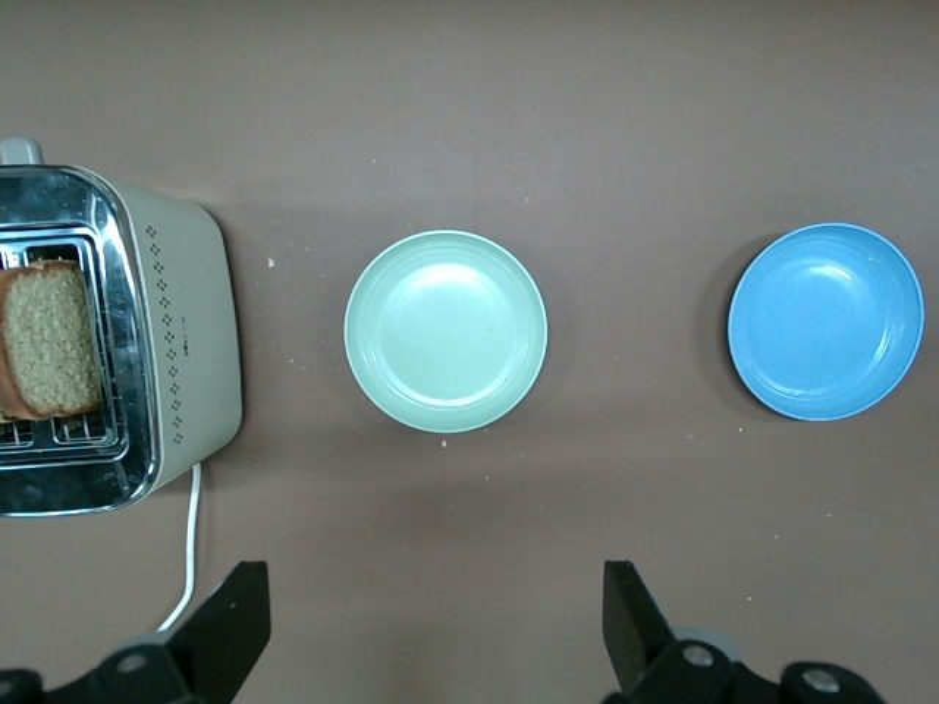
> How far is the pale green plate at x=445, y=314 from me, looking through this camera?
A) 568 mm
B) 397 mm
A
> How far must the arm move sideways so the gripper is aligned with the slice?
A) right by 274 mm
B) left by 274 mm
B
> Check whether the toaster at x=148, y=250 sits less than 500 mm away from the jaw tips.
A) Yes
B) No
A
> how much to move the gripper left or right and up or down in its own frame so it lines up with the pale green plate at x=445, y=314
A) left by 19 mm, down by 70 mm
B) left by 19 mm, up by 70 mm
B
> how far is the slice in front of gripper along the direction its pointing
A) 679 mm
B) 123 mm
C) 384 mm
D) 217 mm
D
